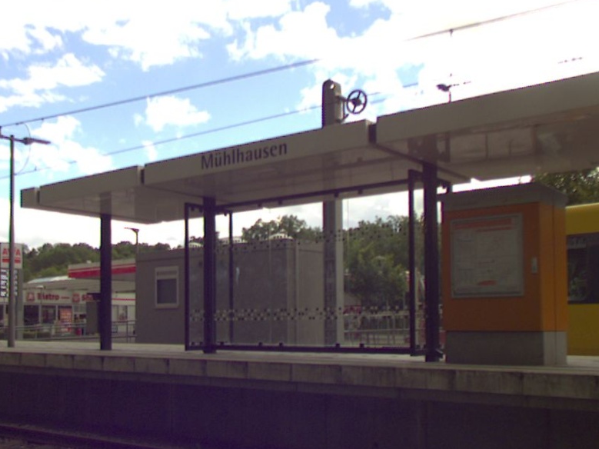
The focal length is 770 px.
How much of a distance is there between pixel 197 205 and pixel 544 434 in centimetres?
611

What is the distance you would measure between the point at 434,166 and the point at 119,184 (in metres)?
4.31

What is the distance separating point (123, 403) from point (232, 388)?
2.52m

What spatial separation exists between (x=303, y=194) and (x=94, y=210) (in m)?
3.75

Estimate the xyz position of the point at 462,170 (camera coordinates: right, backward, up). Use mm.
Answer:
(2029, -10350, 650)

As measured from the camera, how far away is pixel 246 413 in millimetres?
9288

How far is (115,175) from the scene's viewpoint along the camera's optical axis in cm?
1095

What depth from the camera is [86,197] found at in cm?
1140

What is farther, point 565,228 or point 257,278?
point 257,278

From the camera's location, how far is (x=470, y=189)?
9.06 m

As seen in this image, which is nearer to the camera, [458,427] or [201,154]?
[458,427]

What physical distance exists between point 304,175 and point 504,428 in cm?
412

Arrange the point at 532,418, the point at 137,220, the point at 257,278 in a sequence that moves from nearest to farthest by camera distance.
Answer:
the point at 532,418, the point at 137,220, the point at 257,278

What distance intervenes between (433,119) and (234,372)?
11.1ft

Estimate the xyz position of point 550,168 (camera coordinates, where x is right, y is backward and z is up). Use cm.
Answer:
(312, -1041, 65)

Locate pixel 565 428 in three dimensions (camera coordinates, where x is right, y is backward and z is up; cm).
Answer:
(240, -735, -183)

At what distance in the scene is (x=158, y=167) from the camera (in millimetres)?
10478

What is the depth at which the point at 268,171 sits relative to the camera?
9.98 meters

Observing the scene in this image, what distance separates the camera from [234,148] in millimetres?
9768

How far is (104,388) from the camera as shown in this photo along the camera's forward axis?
34.9ft

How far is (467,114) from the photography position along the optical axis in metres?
8.16

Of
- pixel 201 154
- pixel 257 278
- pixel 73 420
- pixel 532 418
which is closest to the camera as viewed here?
pixel 532 418

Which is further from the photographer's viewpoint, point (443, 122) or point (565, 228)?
point (565, 228)
